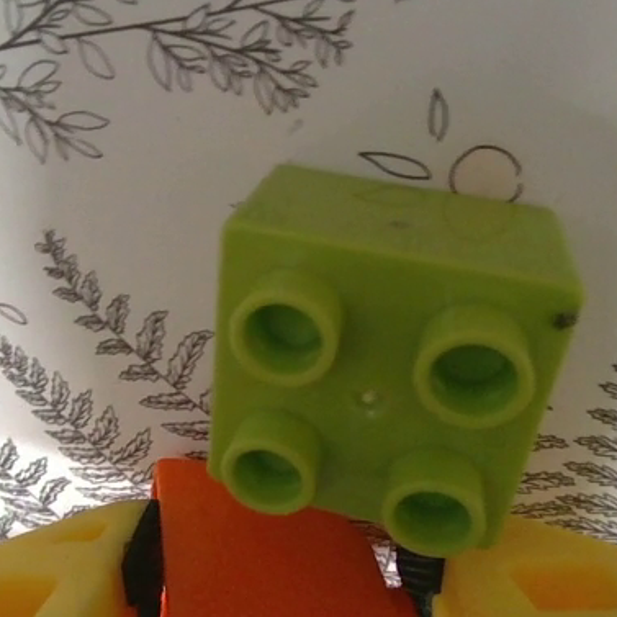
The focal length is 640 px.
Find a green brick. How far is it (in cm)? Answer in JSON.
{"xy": [396, 319], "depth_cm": 5.9}
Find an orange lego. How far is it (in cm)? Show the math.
Location: (269, 593)
Opposite edges: (164, 567), (378, 567)
Apparent size = 378 - 164 = 214 px
Actual size ≈ 3.0 cm
Distance = focal length × actual size / apparent size = 640 × 3.0 / 214 = 9.0 cm
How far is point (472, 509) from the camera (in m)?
0.061
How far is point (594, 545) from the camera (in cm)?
7.2
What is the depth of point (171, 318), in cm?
8.6
